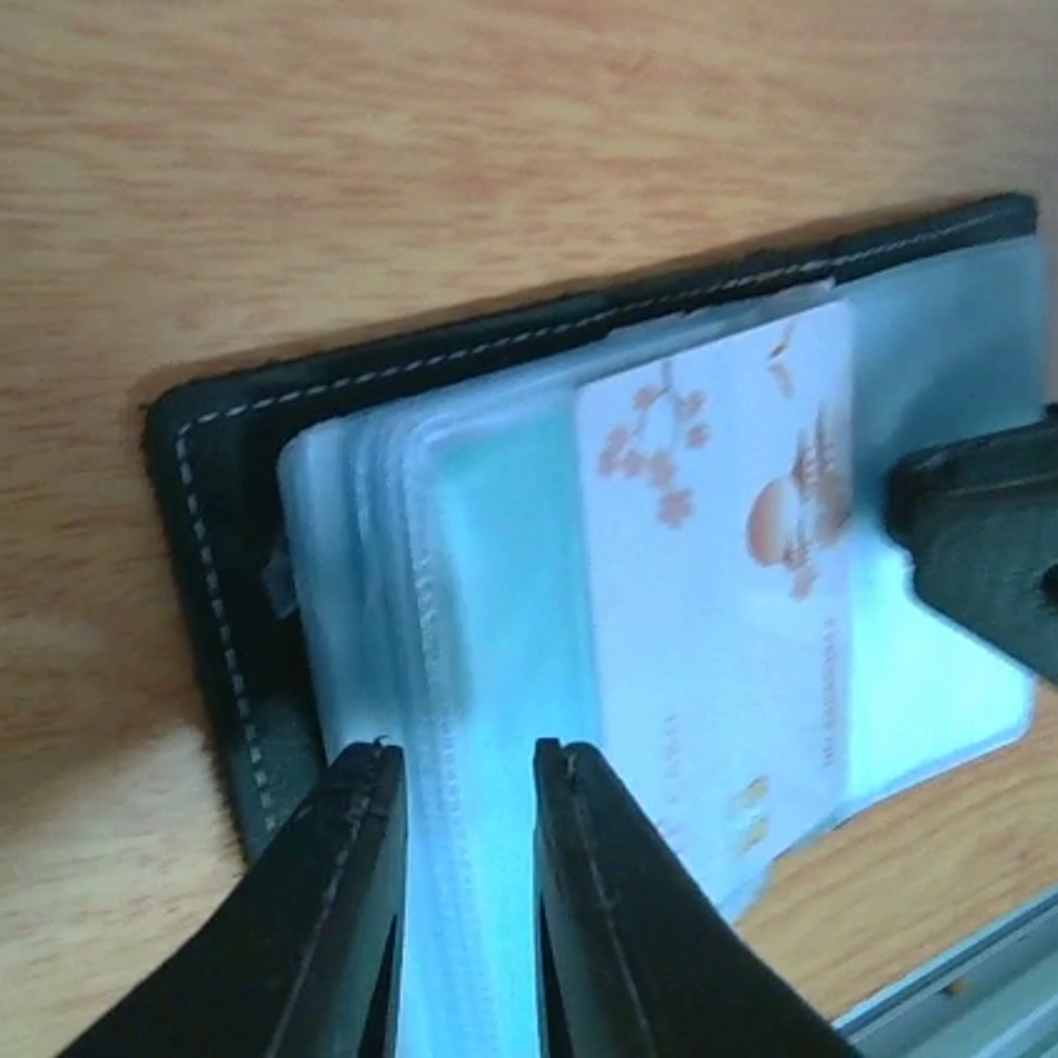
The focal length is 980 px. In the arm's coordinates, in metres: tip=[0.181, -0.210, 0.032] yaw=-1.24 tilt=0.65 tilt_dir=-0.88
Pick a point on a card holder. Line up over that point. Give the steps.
Card holder: pixel (218, 431)
Where the gripper would land: (408, 745)
Error right in the picture ≈ -0.016 m
Error up in the picture ≈ 0.034 m
Picture right, in the arm's axes = (cos(yaw), sin(yaw)) = (cos(-1.24), sin(-1.24)) = (0.325, -0.946)
Picture up, in the arm's axes = (-sin(yaw), cos(yaw)) = (0.946, 0.325)
Move = error right * picture right + error up * picture up = -0.016 * (0.325, -0.946) + 0.034 * (0.946, 0.325) = (0.027, 0.026) m
Target = tip + move = (0.181, -0.210) + (0.027, 0.026) = (0.208, -0.184) m
Distance to move = sqrt(0.027^2 + 0.026^2) = 0.037 m
Lined up before moving (within 0.02 m)? 0.037 >= 0.02, so no
